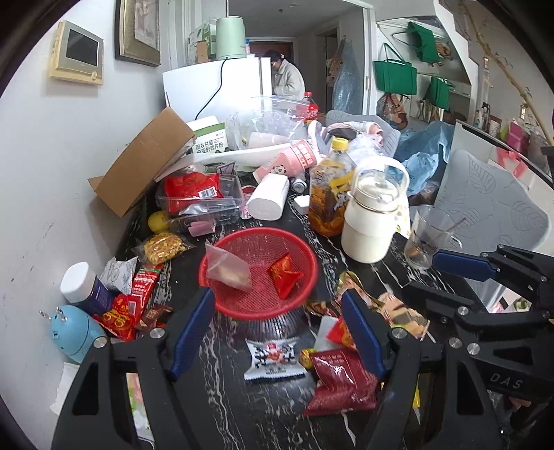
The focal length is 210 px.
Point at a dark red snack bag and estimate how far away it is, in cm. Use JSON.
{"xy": [285, 278], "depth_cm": 32.9}
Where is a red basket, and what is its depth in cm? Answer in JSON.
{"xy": [260, 245], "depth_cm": 38.7}
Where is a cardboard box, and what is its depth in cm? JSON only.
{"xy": [166, 138], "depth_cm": 34.1}
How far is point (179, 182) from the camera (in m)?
0.47
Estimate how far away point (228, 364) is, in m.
0.25
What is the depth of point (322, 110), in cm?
271.8
